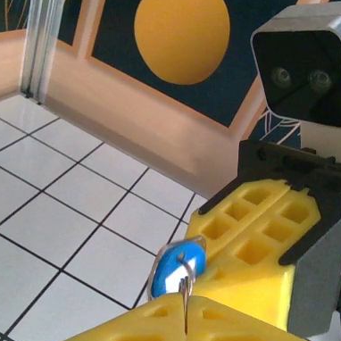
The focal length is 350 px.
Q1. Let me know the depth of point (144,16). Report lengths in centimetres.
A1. 64.6 centimetres from the camera.

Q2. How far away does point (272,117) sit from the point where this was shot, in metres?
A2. Approximately 0.650 metres.

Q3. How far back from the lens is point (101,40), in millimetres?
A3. Around 690 millimetres.

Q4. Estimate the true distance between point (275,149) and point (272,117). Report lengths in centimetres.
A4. About 50.4 centimetres, straight-line.

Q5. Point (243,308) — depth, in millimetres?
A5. It's about 117 millimetres away.

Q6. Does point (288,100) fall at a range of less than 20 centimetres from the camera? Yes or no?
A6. yes

